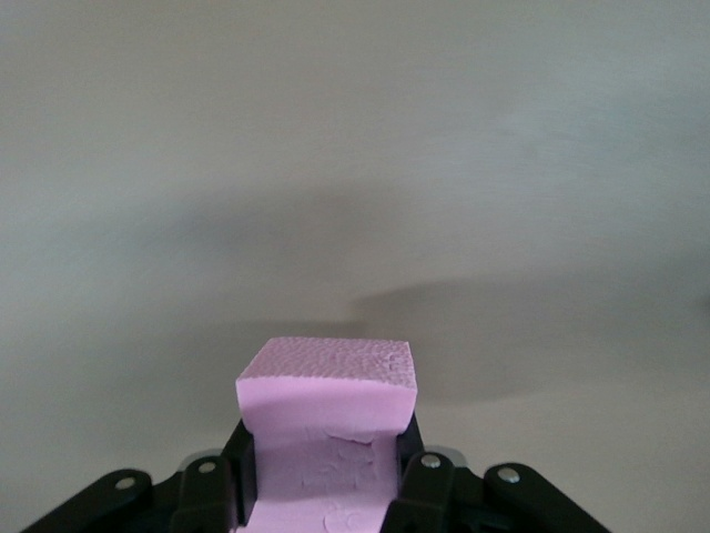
1. Taking the point at (243,483) as the closer one, how much farther is the point at (443,254)?
108 millimetres
2. Give the depth of the point at (326,36) relative to the camera.
213 millimetres
3. From the point at (144,100), how far is the point at (671,438)?
345 millimetres
4. Tell me the distance between the camera and the point at (50,366).
255 millimetres
